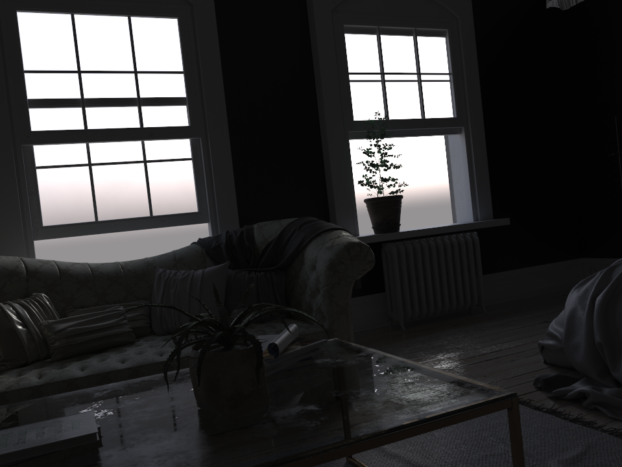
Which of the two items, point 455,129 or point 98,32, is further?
point 455,129

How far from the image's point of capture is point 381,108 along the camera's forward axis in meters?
5.60

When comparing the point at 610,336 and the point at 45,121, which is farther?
the point at 45,121

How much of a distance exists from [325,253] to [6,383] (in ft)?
6.35

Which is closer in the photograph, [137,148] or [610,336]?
[610,336]

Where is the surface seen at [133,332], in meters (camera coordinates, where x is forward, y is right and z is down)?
(3.77, -1.17, 0.65)

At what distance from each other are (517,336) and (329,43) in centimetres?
306

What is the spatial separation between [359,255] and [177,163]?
6.56 feet

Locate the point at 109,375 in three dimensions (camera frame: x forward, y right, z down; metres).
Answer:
(3.04, -1.07, 0.76)

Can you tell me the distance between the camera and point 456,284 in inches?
220

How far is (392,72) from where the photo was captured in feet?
18.6

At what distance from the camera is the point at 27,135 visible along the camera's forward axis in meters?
4.30

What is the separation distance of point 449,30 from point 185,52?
9.10 ft

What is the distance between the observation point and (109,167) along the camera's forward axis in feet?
15.1

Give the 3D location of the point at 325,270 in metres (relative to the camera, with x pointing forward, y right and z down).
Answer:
(3.62, 0.09, 0.23)

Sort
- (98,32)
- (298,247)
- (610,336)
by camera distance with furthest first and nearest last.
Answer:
(98,32) → (298,247) → (610,336)

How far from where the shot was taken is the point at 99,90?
14.9ft

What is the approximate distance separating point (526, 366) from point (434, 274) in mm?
1788

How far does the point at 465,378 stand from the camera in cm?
176

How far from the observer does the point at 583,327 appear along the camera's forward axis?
3259 mm

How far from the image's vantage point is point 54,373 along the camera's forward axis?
302 centimetres

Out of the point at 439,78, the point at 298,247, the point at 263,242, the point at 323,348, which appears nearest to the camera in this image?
the point at 323,348

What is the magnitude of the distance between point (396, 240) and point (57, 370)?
353 centimetres
